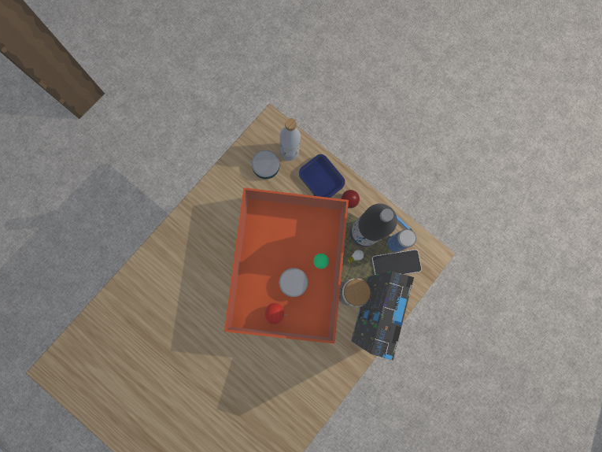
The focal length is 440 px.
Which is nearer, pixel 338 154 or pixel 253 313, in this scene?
pixel 253 313

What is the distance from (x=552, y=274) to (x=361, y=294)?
130.3 centimetres

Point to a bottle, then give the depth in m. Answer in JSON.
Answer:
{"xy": [289, 140], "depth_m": 1.243}

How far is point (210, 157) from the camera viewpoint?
2.057 metres

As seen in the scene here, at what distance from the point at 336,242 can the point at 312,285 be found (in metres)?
0.149

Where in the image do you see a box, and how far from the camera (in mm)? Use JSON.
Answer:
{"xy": [383, 314], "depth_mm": 1041}

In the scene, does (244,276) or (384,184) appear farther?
(384,184)

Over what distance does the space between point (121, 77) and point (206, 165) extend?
0.589 m

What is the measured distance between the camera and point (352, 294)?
119.3cm

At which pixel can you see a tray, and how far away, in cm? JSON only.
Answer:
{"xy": [322, 176], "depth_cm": 139.2}

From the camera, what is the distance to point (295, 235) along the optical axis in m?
1.360

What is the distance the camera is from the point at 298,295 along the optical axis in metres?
1.300

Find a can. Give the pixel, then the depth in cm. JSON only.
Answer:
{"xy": [401, 240], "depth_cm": 123.7}

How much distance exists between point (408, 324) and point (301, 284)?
867 mm

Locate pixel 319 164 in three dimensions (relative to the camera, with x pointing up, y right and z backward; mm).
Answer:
(191, 57, -1398)

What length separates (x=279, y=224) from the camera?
136.4 centimetres

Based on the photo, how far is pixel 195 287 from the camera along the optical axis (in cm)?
132.6

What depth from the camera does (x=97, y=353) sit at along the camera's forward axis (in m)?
1.285

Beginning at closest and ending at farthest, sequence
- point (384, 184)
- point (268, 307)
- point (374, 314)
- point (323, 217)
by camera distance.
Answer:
point (374, 314) < point (268, 307) < point (323, 217) < point (384, 184)

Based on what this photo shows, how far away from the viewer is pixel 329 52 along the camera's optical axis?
7.100 feet

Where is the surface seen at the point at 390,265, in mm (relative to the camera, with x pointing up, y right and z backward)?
(-121, 274, -1352)
